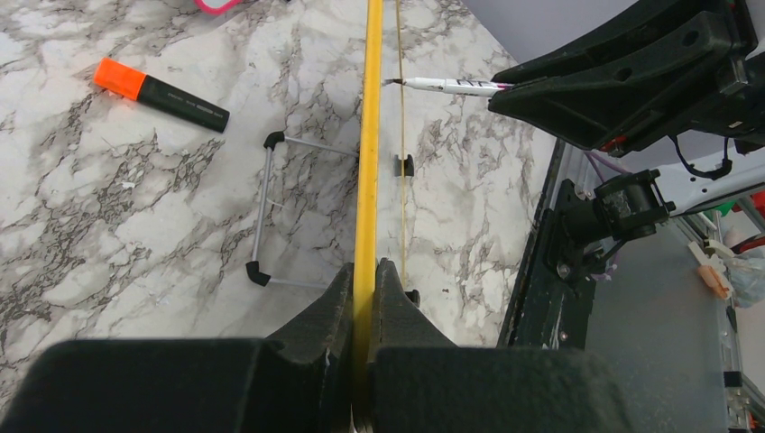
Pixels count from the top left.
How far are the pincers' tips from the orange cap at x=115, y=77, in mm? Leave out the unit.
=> 310
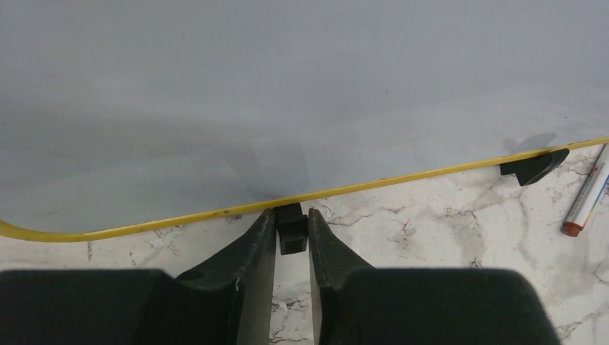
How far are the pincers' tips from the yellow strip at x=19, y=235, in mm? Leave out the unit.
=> 118
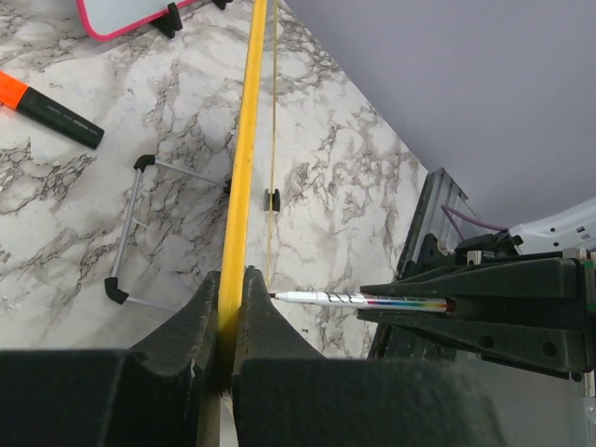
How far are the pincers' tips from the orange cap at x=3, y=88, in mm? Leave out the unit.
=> 312
